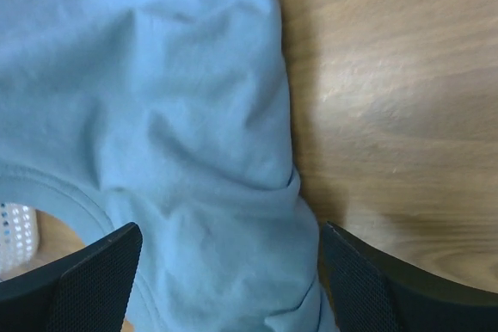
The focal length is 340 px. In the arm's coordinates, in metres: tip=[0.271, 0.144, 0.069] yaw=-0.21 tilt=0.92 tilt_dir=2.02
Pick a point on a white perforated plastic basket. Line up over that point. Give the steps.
White perforated plastic basket: at (2, 238)
Spot straight below the gripper: (253, 219)
Gap right in the image ≈ -0.356 m
Gap up in the image ≈ -0.084 m
Image right, in the arm's axes = (cos(yaw), sin(yaw)) = (cos(-0.21), sin(-0.21)) = (0.978, -0.208)
Image up, in the arm's axes = (-sin(yaw), cos(yaw)) = (0.208, 0.978)
Move = gap right × image right + gap up × image up = -0.356 × (0.978, -0.208) + (-0.084) × (0.208, 0.978) = (-0.366, -0.008) m
Goal = tip + move = (0.271, 0.144) + (-0.366, -0.008) = (-0.095, 0.136) m
Length of the move = √((-0.366)² + (-0.008)²) = 0.366 m
Already lined up (within 0.02 m)? 0.366 ≥ 0.02, so no
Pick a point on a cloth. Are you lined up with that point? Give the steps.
Cloth: at (185, 142)
Spot straight below the gripper: (253, 219)
Gap right in the image ≈ -0.044 m
Gap up in the image ≈ 0.037 m
Image right, in the arm's axes = (cos(yaw), sin(yaw)) = (cos(-0.21), sin(-0.21)) = (0.978, -0.208)
Image up, in the arm's axes = (-sin(yaw), cos(yaw)) = (0.208, 0.978)
Move = gap right × image right + gap up × image up = -0.044 × (0.978, -0.208) + 0.037 × (0.208, 0.978) = (-0.035, 0.045) m
Goal = tip + move = (0.271, 0.144) + (-0.035, 0.045) = (0.236, 0.189) m
Length of the move = √((-0.035)² + 0.045²) = 0.057 m
Lined up (within 0.02 m)? 0.057 ≥ 0.02, so no
